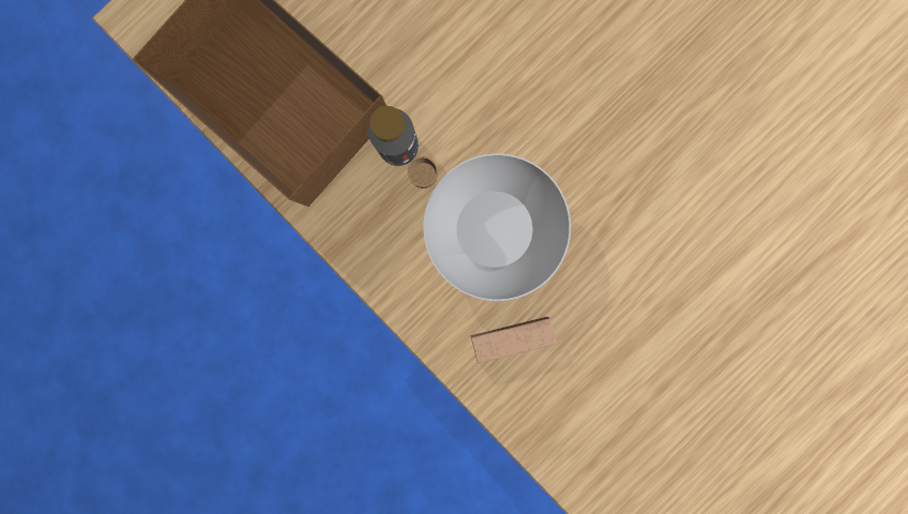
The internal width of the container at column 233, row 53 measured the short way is 0.127 m.
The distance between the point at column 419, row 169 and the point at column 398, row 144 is 0.098 m.
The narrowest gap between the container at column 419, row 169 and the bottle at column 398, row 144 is 0.004 m.
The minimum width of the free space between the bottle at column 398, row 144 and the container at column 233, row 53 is 0.006 m.
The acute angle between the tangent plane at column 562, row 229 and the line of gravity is 26°.
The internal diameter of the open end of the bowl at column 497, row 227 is 0.142 m.
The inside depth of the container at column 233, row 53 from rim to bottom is 0.088 m.
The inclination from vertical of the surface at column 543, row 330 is 90°.
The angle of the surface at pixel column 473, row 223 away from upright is 90°.
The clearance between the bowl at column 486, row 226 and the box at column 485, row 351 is 0.039 m.
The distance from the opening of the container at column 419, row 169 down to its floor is 0.027 m.
